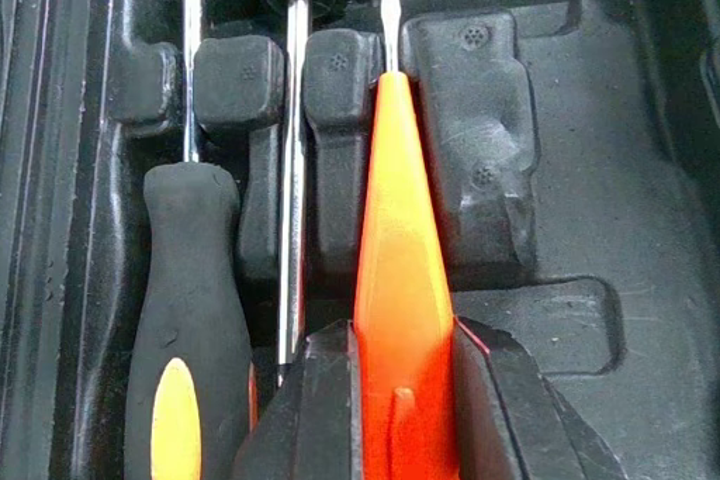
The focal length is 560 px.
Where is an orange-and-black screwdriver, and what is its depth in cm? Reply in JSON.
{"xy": [402, 310], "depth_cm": 8.9}
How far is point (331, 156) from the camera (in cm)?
10.0
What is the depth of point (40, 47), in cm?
10.6
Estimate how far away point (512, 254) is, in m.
0.091
